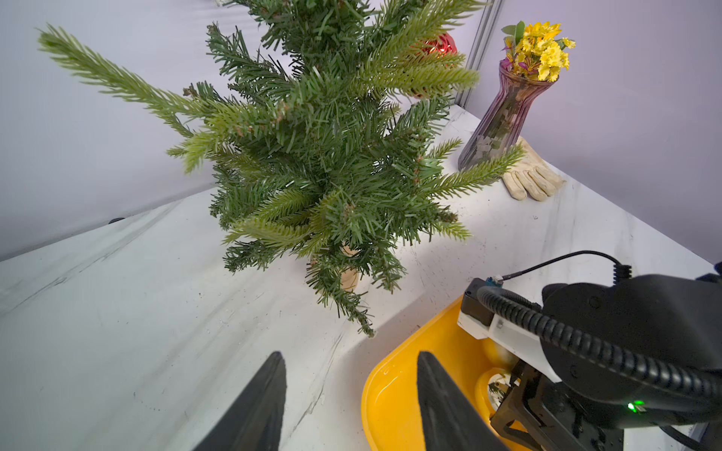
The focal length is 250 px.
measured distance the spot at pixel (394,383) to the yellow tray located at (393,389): 0.6 centimetres.
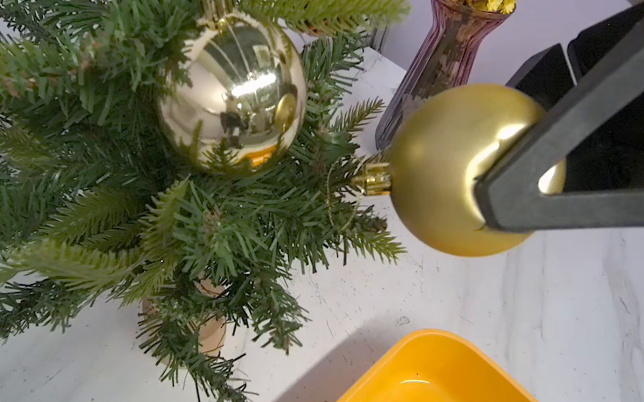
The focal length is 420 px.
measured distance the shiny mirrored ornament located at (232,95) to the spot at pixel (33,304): 16.4 centimetres.
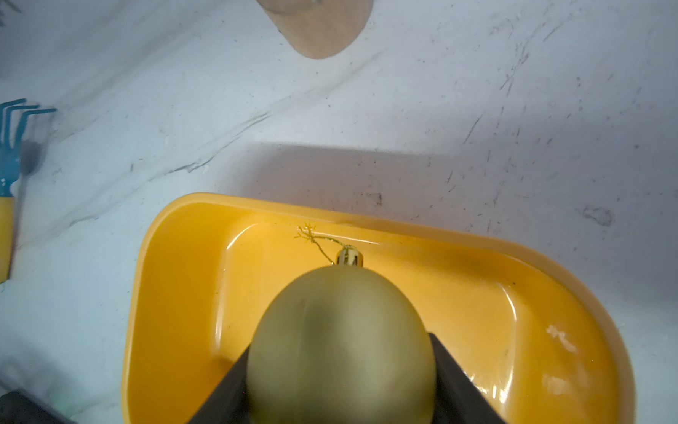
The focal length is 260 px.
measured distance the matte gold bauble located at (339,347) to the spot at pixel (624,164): 18.5 centimetres.
